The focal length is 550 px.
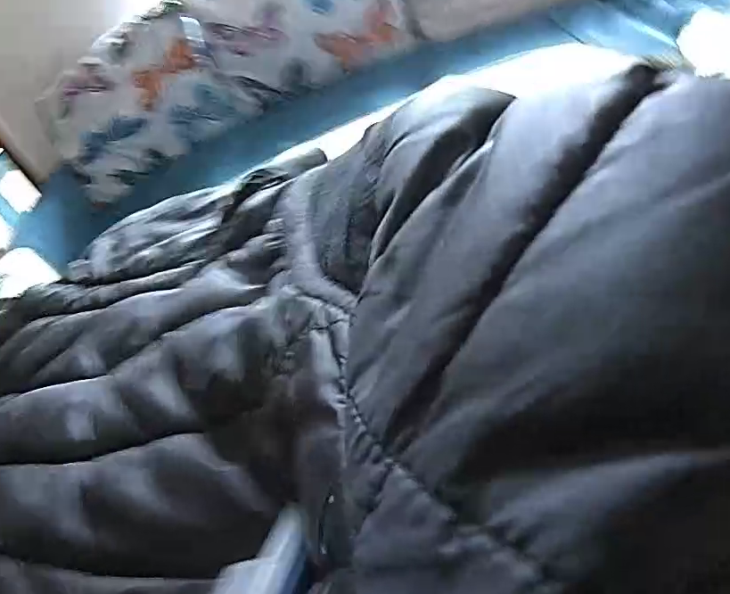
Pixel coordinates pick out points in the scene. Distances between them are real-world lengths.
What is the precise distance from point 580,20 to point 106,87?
127.3 centimetres

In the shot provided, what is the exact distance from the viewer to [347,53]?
136.3 centimetres

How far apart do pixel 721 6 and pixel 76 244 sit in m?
1.72

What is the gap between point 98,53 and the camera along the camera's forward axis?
135.0cm

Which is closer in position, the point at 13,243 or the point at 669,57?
the point at 669,57

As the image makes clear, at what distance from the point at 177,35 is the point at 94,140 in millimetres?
399

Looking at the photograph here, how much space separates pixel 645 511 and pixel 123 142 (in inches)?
65.98

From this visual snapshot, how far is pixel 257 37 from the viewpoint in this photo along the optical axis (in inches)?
52.35

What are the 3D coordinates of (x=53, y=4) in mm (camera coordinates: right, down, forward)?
(-1019, -960, 1368)

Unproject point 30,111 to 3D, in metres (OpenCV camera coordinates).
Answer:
(-1.184, -0.682, 1.587)

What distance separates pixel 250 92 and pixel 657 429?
153.3 centimetres

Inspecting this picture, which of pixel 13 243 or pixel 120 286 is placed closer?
pixel 120 286

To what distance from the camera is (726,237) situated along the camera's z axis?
0.197 feet

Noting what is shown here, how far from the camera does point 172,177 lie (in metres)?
1.42

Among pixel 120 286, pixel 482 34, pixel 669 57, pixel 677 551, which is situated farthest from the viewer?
pixel 482 34

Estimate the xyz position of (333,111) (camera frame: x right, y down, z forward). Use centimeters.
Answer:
(-8.1, -43.6, 123.5)

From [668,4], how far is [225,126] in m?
1.18

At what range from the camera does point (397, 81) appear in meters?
1.22

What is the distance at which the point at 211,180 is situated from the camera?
1259 mm

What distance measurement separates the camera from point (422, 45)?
4.393ft

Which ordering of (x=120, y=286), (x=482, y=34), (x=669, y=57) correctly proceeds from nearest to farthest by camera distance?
(x=120, y=286) < (x=669, y=57) < (x=482, y=34)

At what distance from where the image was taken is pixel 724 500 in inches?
2.16
